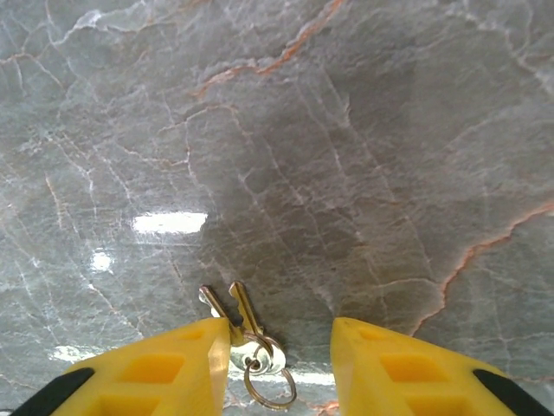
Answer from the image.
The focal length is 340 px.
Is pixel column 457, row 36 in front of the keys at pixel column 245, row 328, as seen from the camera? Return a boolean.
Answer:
True
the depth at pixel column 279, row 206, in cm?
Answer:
8.1 centimeters from the camera.
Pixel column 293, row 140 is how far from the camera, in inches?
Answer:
I'd estimate 3.0 inches.
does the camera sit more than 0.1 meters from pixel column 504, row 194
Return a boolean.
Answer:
False
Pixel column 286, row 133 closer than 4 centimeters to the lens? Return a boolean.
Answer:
False
